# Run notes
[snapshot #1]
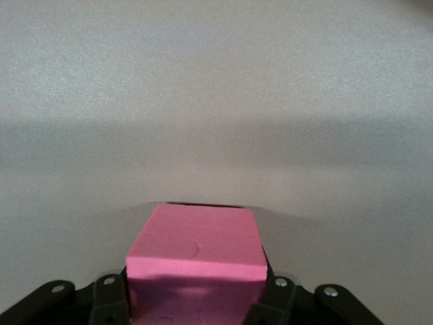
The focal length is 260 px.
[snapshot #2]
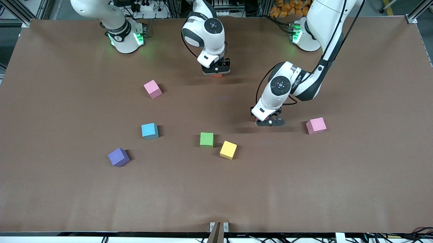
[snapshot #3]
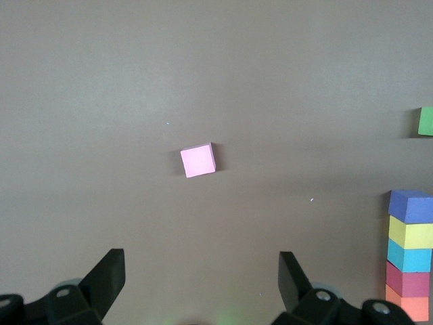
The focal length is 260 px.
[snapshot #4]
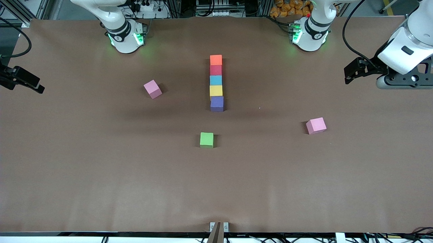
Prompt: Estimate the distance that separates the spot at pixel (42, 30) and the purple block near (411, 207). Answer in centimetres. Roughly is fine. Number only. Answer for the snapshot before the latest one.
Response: 89

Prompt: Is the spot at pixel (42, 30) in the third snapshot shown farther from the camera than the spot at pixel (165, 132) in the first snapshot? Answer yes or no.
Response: yes

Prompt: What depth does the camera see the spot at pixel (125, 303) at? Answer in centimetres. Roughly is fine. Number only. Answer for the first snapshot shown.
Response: 9

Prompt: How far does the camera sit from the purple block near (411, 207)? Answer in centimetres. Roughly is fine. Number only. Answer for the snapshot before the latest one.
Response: 57

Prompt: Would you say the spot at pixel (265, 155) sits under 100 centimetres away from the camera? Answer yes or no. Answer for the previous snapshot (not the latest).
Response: yes

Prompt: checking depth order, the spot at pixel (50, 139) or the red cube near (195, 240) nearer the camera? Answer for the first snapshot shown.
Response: red cube near (195, 240)

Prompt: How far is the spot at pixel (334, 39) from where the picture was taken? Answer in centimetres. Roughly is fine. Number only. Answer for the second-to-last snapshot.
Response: 56

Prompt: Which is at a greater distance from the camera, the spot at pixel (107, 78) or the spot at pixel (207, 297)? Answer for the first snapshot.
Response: spot at pixel (107, 78)

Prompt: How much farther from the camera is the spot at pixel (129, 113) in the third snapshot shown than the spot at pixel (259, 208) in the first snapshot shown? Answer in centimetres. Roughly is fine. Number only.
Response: 43

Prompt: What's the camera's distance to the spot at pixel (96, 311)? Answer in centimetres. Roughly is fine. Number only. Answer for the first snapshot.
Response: 9

